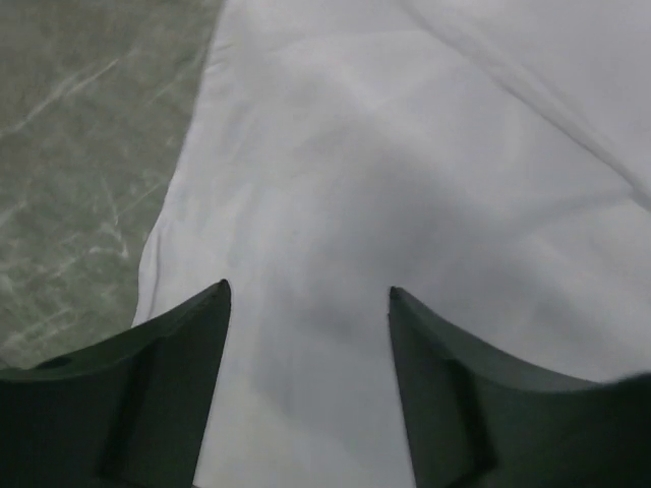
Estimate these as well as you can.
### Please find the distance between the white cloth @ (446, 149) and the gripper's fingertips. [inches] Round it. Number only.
4

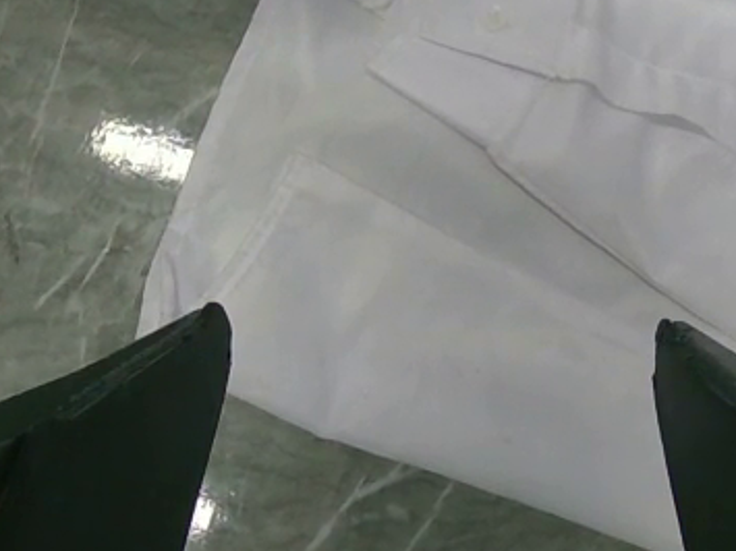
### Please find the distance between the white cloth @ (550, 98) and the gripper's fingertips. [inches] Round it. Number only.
7

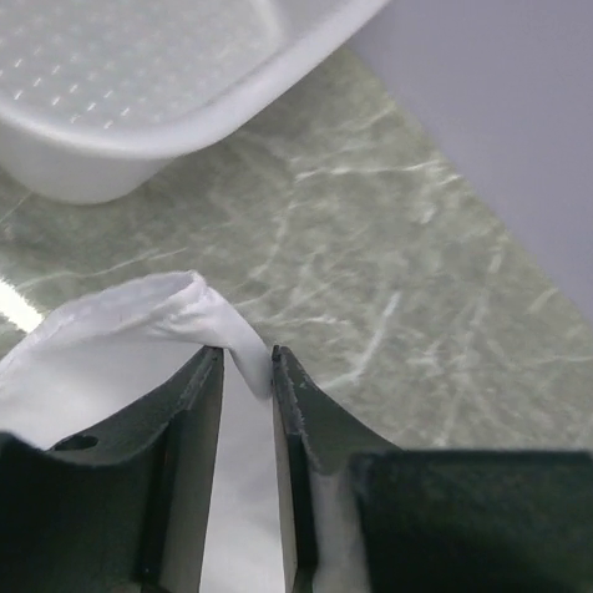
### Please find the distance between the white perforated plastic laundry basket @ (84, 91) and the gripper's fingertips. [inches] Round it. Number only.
12

